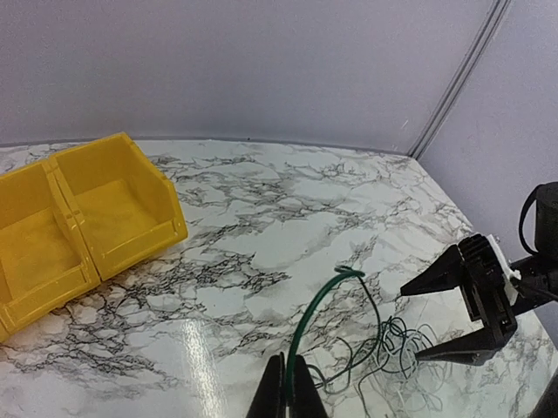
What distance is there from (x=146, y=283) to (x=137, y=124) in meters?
0.338

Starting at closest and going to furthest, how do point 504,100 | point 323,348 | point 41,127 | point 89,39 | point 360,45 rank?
point 323,348 < point 89,39 < point 41,127 < point 360,45 < point 504,100

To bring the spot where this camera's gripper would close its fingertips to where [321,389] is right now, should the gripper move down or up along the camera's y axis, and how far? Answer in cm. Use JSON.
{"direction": "down", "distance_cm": 13.9}

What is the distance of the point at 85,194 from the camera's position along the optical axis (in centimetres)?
36.2

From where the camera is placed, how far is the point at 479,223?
2.248 ft

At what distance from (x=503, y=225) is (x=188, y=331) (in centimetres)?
75.5

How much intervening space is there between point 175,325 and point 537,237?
0.382 m

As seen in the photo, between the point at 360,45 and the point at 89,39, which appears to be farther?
the point at 360,45

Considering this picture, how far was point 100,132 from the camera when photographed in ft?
1.560

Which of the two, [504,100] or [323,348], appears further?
[504,100]

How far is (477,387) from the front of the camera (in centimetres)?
32.5

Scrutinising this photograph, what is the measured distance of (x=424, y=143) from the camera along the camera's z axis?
0.824 metres

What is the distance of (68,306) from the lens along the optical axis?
0.831 feet

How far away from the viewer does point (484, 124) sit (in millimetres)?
648

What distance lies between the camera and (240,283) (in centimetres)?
35.3

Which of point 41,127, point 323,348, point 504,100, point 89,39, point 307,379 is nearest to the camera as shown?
point 307,379

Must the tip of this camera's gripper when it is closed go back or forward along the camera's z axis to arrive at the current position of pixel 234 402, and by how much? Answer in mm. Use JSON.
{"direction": "forward", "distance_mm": 155}

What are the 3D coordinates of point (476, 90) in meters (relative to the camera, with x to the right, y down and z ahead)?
(0.537, -0.349, 0.653)

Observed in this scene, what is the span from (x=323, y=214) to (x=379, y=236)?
0.109m

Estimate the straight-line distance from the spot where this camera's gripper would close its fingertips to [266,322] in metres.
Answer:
0.244

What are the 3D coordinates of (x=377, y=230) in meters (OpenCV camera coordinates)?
(0.169, 0.028, 0.514)

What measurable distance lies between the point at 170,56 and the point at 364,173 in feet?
1.535

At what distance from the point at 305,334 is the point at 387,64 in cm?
59.8

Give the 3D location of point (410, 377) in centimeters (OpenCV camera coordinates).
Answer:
(16.3, 21.1, 31.8)

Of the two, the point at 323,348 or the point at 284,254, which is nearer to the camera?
the point at 323,348

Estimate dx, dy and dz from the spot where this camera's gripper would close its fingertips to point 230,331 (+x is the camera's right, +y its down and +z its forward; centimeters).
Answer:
(-6.0, 7.6, 21.2)

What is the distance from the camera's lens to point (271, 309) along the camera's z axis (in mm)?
340
